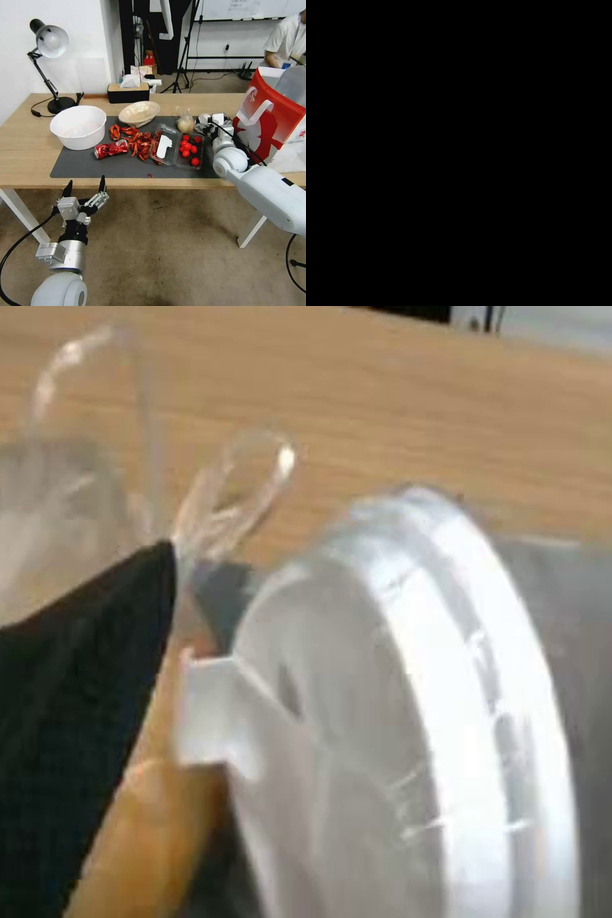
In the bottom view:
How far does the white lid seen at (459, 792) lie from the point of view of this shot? ~0.129 m
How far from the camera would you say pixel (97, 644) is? ~0.104 m
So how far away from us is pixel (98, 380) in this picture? ~0.382 m
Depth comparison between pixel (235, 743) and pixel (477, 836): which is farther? pixel (235, 743)
